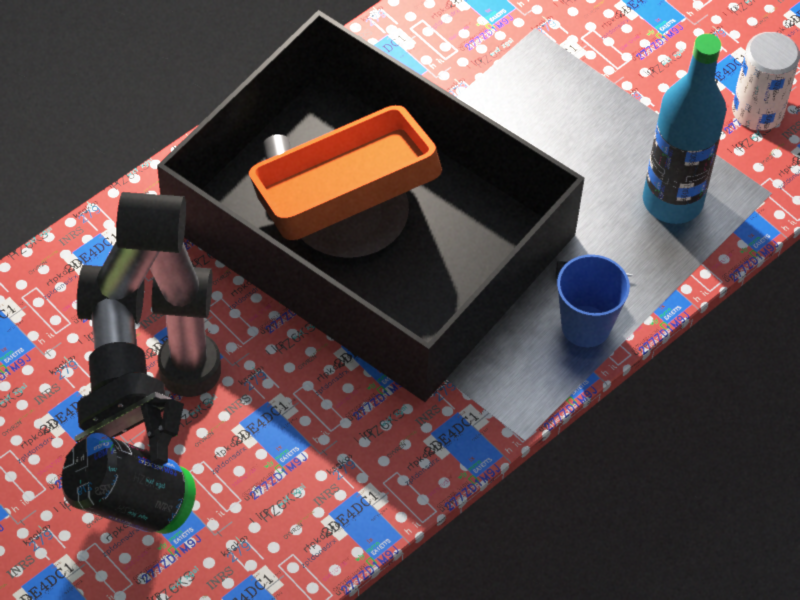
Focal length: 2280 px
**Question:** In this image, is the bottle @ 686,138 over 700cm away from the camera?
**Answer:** no

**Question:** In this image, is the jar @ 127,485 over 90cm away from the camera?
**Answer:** yes

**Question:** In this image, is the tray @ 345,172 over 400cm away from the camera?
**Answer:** no

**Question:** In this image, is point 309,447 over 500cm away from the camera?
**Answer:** no

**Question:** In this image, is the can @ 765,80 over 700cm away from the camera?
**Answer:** no

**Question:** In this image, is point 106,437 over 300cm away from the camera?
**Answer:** no

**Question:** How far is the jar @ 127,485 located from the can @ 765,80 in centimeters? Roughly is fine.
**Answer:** Somewhere around 104cm.

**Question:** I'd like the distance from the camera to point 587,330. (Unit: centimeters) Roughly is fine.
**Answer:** 264cm or so.

